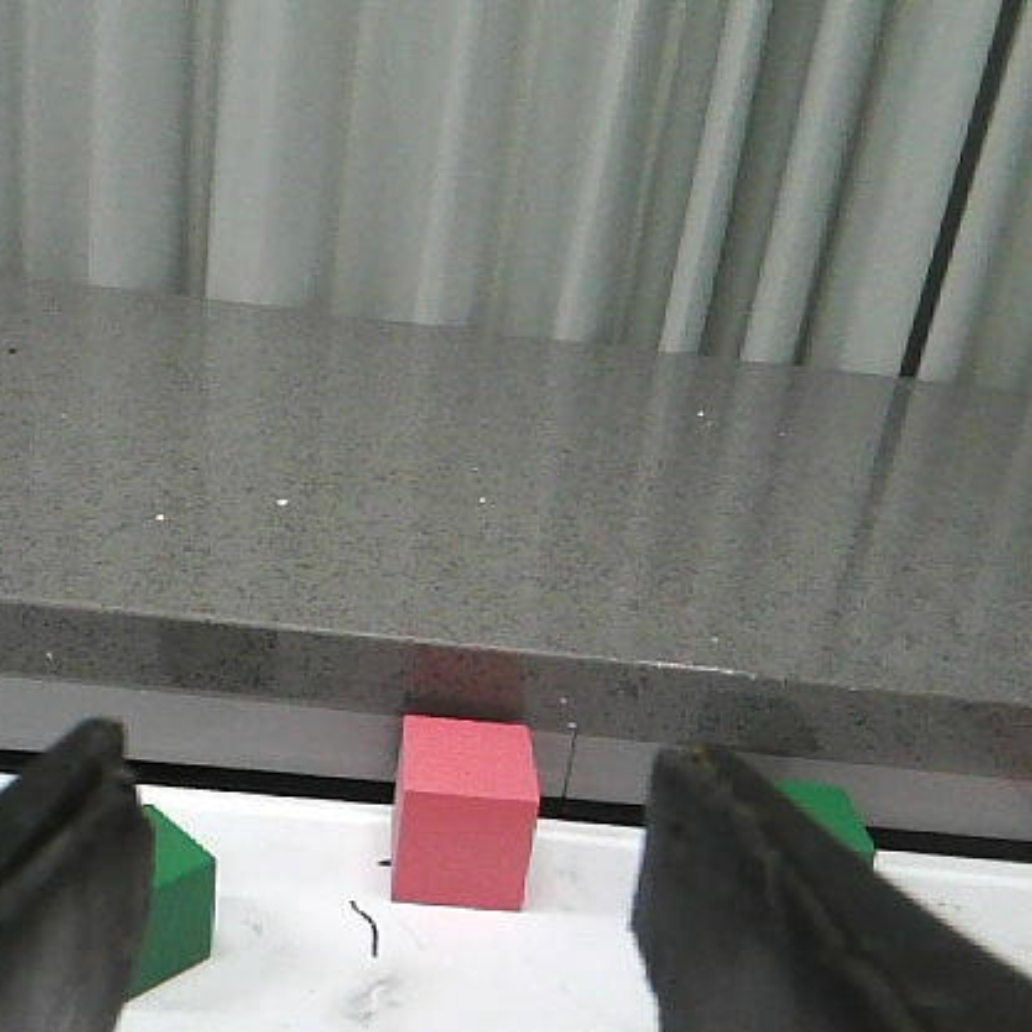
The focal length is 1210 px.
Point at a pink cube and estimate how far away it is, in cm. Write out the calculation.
Pixel: (466, 812)
Opposite edges: (457, 907), (474, 720)
Size in pixels = sqrt((474 - 457)^2 + (907 - 720)^2) = 188 px
Real size ≈ 8.4 cm
Distance from the camera = focal length * real size / size in pixels = 1210 * 8.4 / 188 = 54.1 cm
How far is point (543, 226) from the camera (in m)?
1.140
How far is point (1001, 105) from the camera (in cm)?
109.0
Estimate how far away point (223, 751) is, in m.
0.602
